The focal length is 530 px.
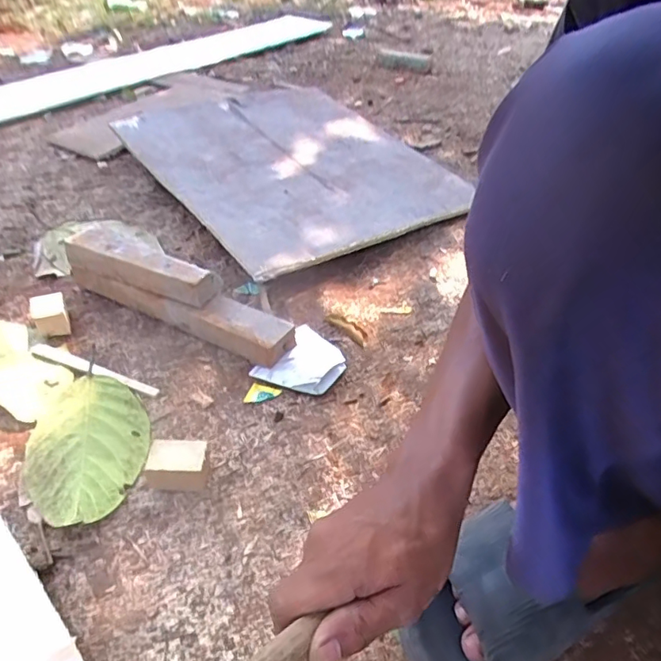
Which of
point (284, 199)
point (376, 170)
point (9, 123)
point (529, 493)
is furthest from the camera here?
point (9, 123)

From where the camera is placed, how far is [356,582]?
0.280m

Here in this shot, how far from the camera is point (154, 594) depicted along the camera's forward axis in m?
0.463

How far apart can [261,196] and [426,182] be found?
0.324 m

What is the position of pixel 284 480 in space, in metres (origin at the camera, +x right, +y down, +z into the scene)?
(-0.048, 0.154, 0.546)

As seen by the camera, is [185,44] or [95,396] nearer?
[95,396]

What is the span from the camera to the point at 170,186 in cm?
90.9

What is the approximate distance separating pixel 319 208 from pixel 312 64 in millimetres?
945

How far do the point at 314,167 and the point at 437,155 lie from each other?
0.980 ft

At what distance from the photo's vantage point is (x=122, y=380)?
0.638 metres

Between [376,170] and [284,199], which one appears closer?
[284,199]

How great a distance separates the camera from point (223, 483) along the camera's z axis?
1.781 feet

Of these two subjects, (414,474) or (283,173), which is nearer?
(414,474)

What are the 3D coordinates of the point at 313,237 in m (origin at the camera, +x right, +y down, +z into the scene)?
(-0.026, -0.144, 0.824)

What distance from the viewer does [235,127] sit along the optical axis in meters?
1.097

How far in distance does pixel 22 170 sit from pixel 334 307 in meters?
0.741

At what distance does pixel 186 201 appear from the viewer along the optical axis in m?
0.882

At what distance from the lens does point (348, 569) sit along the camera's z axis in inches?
11.05

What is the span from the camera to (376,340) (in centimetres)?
70.8

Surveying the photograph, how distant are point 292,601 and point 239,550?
233 millimetres

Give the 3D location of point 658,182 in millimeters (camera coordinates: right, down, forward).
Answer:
(102, -46, 166)

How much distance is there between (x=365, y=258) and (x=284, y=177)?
24.8cm

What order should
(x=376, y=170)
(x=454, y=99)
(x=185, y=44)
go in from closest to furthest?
1. (x=376, y=170)
2. (x=454, y=99)
3. (x=185, y=44)
